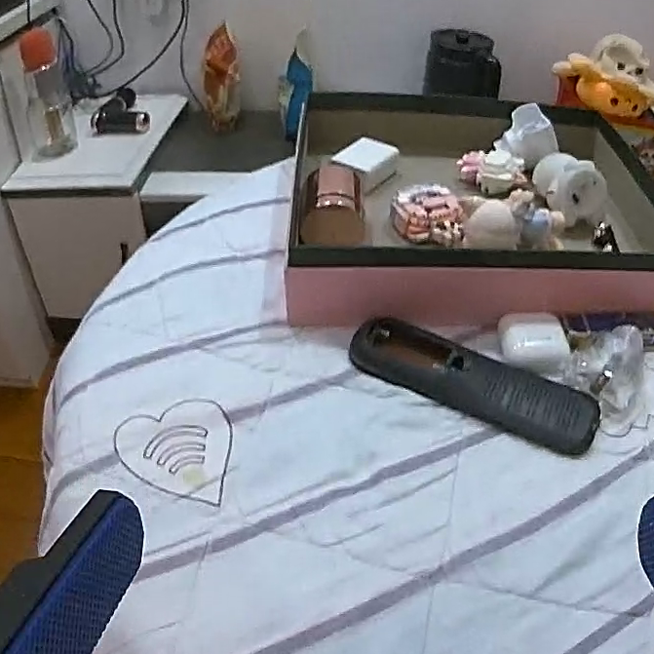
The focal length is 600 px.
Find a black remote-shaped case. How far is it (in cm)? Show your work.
Location: (397, 352)
Edge pixels: (354, 336), (596, 433)
Size in pixels = √((596 - 354)² + (433 - 336)²) = 261 px
Real size ≈ 15.1 cm
Distance from the camera = focal length × real size / size in pixels = 600 × 15.1 / 261 = 34.7 cm
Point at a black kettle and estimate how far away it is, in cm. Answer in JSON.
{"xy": [461, 65], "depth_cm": 109.4}
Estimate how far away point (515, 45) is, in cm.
120.0
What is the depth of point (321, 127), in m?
0.521
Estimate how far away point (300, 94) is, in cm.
113.5
